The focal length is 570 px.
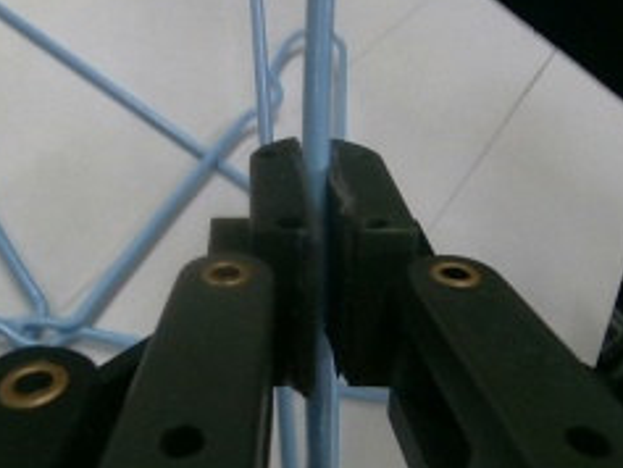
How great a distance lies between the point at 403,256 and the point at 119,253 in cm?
15.7

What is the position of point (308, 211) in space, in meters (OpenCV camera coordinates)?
(-0.001, -0.004, 0.093)

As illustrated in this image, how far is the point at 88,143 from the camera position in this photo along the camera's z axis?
0.770 ft

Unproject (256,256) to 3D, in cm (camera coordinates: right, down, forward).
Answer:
(-0.9, 0.3, 8.9)

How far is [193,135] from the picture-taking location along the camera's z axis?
0.855 feet

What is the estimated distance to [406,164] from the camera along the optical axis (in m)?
0.311

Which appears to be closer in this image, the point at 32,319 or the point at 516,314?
the point at 516,314

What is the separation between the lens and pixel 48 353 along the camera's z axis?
65 mm

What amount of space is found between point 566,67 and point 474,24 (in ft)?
0.260

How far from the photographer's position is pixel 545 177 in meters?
0.357

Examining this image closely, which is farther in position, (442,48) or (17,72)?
(442,48)

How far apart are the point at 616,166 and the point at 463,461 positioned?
374mm

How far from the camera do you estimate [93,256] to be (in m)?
0.212

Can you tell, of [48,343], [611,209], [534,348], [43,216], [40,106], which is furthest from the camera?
[611,209]

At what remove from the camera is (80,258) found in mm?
209

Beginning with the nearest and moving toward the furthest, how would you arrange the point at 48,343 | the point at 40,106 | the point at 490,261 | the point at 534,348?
1. the point at 534,348
2. the point at 48,343
3. the point at 40,106
4. the point at 490,261

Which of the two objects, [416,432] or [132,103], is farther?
[132,103]

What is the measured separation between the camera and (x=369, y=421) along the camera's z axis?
22.8cm

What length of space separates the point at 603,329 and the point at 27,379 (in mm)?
316

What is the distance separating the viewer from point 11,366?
0.204 ft

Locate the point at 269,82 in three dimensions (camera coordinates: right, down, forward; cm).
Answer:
(-2.2, -7.9, 29.8)

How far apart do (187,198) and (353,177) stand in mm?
153

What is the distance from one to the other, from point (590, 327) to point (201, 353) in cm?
29.6
